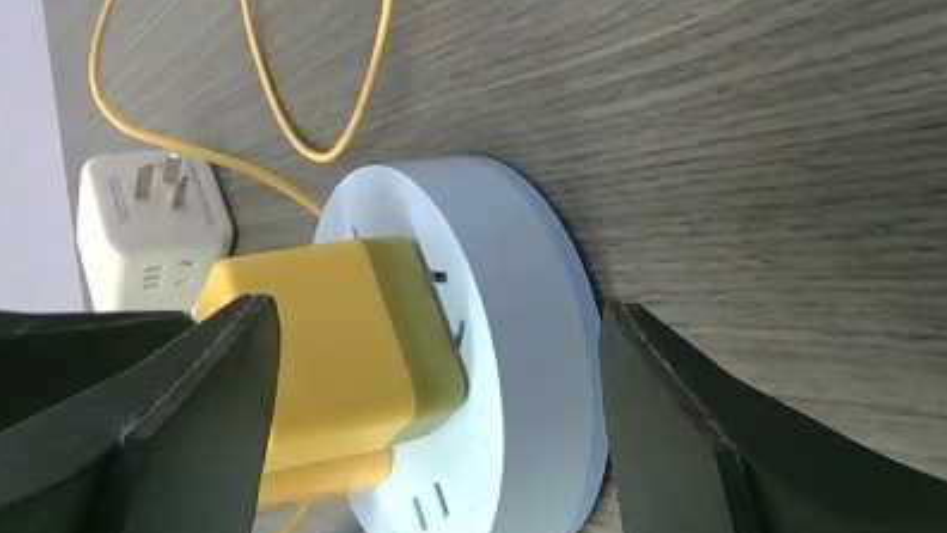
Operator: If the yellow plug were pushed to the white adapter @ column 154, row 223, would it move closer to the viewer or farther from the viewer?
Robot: farther
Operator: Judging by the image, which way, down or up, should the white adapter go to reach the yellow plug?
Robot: down
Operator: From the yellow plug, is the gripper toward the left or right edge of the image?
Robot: right
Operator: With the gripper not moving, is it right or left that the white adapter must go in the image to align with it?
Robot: right
